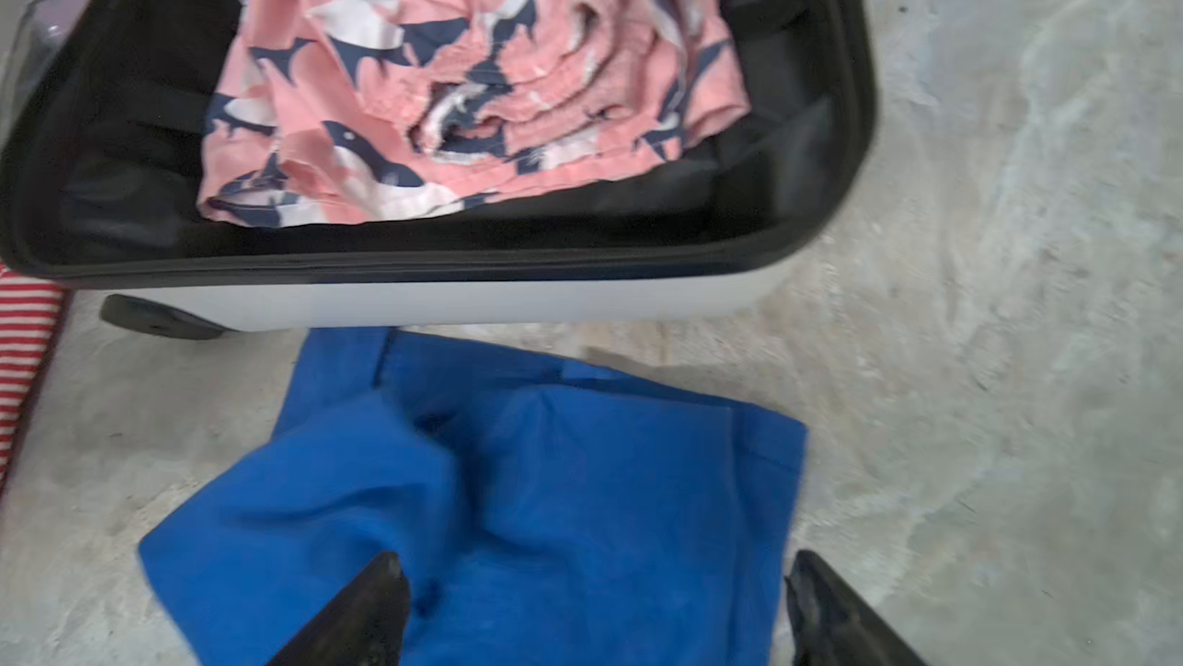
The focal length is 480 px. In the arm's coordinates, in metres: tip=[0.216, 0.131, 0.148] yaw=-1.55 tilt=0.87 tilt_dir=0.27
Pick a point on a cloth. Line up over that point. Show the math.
Cloth: pixel (578, 498)
Going straight down, the gripper lands at: (664, 531)
Offset right in the picture: about -0.040 m
Offset up in the picture: about 0.013 m
Picture right, in the arm's axes = (cos(yaw), sin(yaw)) = (cos(-1.55), sin(-1.55)) = (0.021, -1.000)
Picture up, in the arm's axes = (-sin(yaw), cos(yaw)) = (1.000, 0.021)
Move = offset right * picture right + offset up * picture up = -0.040 * (0.021, -1.000) + 0.013 * (1.000, 0.021) = (0.012, 0.040) m
Goal = tip + move = (0.216, 0.131) + (0.012, 0.040) = (0.228, 0.171) m
Length of the move = sqrt(0.012^2 + 0.040^2) = 0.042 m
Lined up to begin with (within 0.02 m)? 0.042 >= 0.02, so no
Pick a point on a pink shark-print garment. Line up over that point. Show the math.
Pink shark-print garment: pixel (483, 46)
Going straight down, the gripper lands at: (664, 531)
Offset right in the picture: about -0.076 m
Offset up in the picture: about 0.225 m
Picture right, in the arm's axes = (cos(yaw), sin(yaw)) = (cos(-1.55), sin(-1.55)) = (0.021, -1.000)
Picture up, in the arm's axes = (-sin(yaw), cos(yaw)) = (1.000, 0.021)
Move = offset right * picture right + offset up * picture up = -0.076 * (0.021, -1.000) + 0.225 * (1.000, 0.021) = (0.223, 0.081) m
Goal = tip + move = (0.216, 0.131) + (0.223, 0.081) = (0.439, 0.212) m
Length of the move = sqrt(0.223^2 + 0.081^2) = 0.237 m
Lined up to begin with (within 0.02 m)? 0.237 >= 0.02, so no
